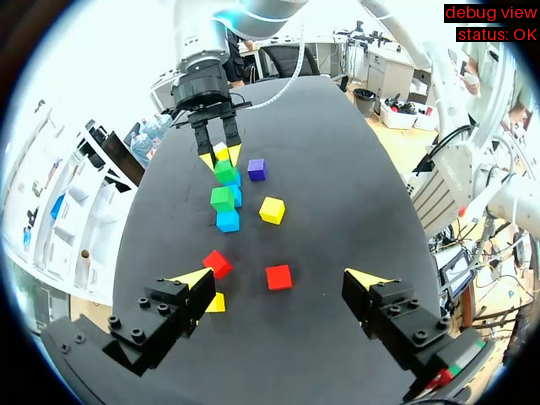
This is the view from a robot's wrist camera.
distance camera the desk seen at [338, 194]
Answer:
31 cm
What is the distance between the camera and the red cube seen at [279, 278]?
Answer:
22 cm
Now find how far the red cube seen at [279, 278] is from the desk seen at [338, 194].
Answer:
18 cm
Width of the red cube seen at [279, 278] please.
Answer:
3 cm
